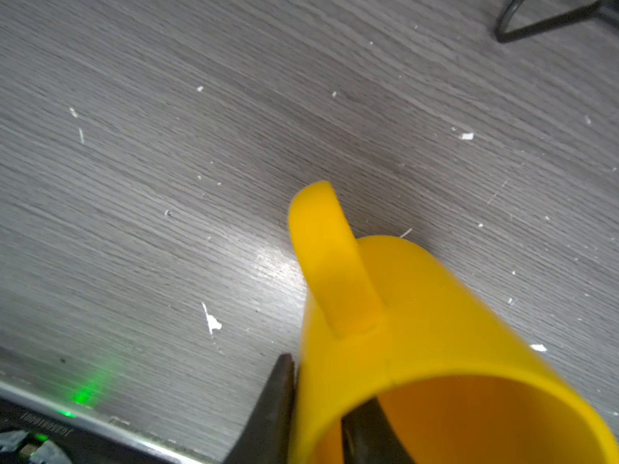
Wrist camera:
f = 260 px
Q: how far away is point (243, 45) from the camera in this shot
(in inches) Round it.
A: 5 inches
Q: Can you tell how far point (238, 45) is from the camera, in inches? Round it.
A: 5 inches
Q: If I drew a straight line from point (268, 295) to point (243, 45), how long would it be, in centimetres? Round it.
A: 12 centimetres
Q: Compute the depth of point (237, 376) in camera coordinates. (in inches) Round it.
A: 7 inches
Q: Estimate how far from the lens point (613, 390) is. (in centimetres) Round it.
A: 16 centimetres
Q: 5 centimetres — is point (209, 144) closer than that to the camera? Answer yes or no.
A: no
